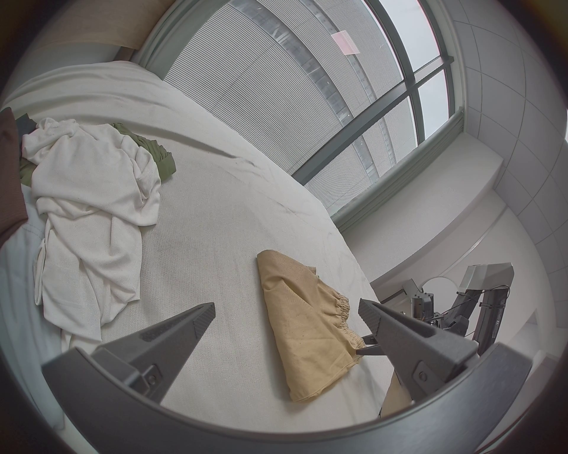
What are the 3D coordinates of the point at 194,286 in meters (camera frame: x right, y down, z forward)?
(-0.114, 0.077, 0.174)

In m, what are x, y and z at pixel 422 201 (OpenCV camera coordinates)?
(1.737, -0.324, 1.486)

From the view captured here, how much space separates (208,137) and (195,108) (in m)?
0.349

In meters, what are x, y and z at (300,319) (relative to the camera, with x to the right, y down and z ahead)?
(0.026, 0.142, 0.214)

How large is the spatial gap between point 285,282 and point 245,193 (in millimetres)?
286

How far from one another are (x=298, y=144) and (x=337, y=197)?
751 millimetres

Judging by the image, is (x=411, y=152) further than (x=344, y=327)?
Yes

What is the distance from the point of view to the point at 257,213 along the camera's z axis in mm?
408

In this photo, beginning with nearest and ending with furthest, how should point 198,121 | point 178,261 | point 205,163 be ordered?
point 178,261
point 205,163
point 198,121

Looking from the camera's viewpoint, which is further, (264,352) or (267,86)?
(267,86)

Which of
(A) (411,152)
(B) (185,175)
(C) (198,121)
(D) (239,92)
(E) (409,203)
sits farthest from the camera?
(E) (409,203)

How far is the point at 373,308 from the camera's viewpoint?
77 millimetres

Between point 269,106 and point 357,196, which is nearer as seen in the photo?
point 269,106

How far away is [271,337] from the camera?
0.207 meters

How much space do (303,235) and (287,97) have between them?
1.037 meters

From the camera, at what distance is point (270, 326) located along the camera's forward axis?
22.0 centimetres

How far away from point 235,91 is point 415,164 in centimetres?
205.1

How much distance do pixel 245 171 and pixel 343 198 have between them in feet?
4.762

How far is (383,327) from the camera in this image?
0.210ft

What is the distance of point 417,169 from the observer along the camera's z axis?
1505 millimetres

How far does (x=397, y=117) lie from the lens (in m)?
1.110

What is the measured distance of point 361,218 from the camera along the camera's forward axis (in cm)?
187.7

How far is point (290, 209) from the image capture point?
0.637m
